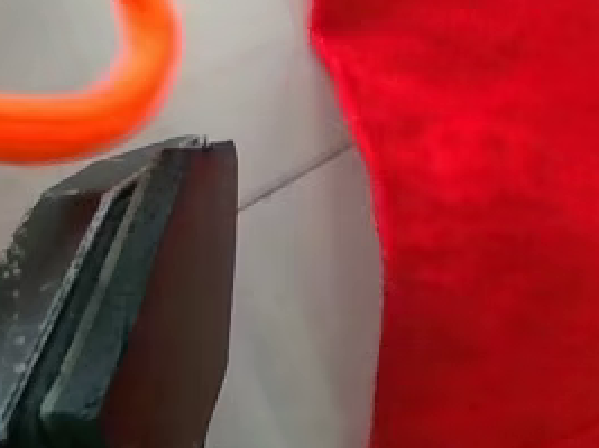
Query: Estimate how far from the lens the surface at 50,444 is.
A. 6.1 cm
B. 4.2 cm
C. 9.1 cm
D. 2.8 cm
Result: A
Query: Distance between the surface at 50,444 and the surface at 436,140 please
A. 9.4 cm
B. 17.7 cm
Result: A
Query: how far away is the surface at 595,133 from the surface at 521,260
A. 4.9 cm
B. 3.1 cm
Result: B
Query: Of the two, the surface at 597,240 and the surface at 225,285, which is closest to the camera?
A. the surface at 597,240
B. the surface at 225,285
Result: B
Query: Checking: how far is the surface at 436,140 from my camera right now?
A. 22.9 cm
B. 5.5 cm
C. 14.2 cm
D. 8.9 cm
Result: C
Query: distance from camera to the surface at 411,110?
A. 14.4 cm
B. 22.7 cm
C. 9.1 cm
Result: A
Query: Compute the depth of the surface at 595,133 in camera coordinates.
A. 15.1 cm
B. 7.6 cm
C. 3.8 cm
Result: A
Query: Report the depth value at the surface at 521,260.
A. 13.8 cm
B. 6.4 cm
Result: A
